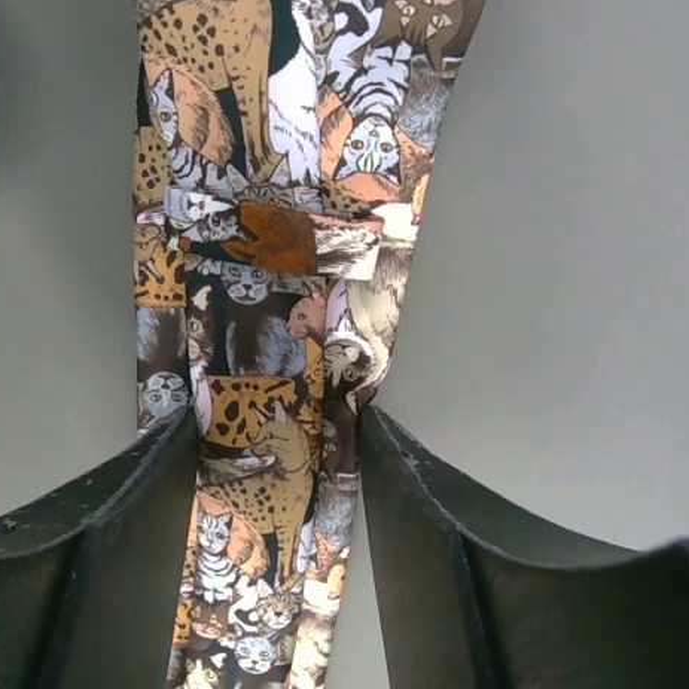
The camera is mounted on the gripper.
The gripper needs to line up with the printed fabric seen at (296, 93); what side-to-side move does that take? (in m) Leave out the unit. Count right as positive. 0.005
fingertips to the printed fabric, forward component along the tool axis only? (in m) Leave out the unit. 0.023
